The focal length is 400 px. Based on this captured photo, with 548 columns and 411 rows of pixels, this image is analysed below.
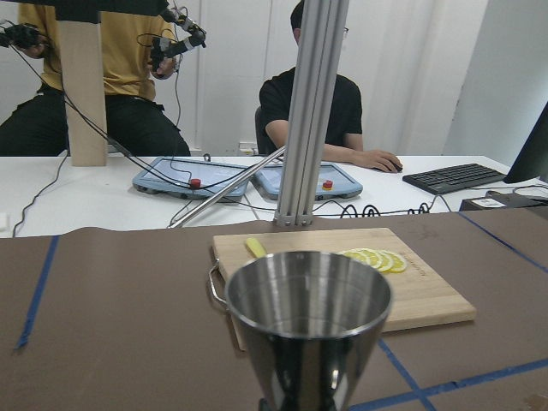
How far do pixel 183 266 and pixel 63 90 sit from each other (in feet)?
2.564

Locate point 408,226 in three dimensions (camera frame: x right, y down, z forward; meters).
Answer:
(0.267, 0.038, 0.797)

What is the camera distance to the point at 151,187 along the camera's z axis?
1038 millimetres

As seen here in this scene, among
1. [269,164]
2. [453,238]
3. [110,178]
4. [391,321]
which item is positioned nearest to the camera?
[391,321]

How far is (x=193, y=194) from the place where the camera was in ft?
3.347

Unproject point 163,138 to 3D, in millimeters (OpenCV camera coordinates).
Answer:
(-396, -249, 1425)

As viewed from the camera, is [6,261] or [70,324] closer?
[70,324]

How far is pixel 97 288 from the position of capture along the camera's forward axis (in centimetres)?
52.6

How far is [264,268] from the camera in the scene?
0.144 m

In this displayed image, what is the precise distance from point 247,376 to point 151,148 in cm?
115.6

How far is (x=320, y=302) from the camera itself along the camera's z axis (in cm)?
14.7

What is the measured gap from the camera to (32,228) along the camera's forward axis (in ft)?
2.753

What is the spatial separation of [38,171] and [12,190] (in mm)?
133

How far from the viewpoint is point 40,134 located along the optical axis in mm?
1301

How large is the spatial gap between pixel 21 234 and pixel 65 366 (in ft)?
1.686

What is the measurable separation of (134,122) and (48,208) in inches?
24.43

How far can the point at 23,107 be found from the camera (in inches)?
53.47

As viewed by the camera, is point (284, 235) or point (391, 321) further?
point (284, 235)

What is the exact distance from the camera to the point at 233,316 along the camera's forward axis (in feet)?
0.376

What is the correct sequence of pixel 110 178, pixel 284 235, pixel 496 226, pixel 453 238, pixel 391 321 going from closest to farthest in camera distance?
1. pixel 391 321
2. pixel 284 235
3. pixel 453 238
4. pixel 496 226
5. pixel 110 178

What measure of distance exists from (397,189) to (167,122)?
862mm

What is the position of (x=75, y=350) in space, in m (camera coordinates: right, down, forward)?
(-0.215, 0.155, 0.431)

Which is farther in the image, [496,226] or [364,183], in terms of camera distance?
[364,183]
